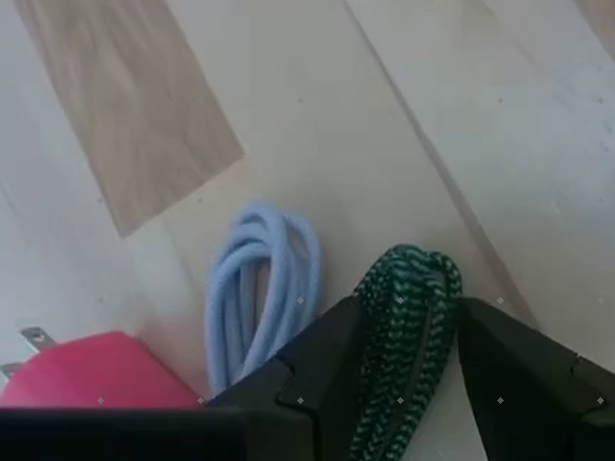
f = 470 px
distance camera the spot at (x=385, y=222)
0.115 m
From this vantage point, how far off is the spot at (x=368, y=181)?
0.116 m
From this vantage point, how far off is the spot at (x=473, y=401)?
0.091 m
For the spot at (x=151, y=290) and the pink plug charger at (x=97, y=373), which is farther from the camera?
the spot at (x=151, y=290)
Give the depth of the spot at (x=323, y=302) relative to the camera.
0.120 m
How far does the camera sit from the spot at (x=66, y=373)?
0.105 m
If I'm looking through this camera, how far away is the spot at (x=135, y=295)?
0.142 m
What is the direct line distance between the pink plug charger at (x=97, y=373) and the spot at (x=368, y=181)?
0.075 m
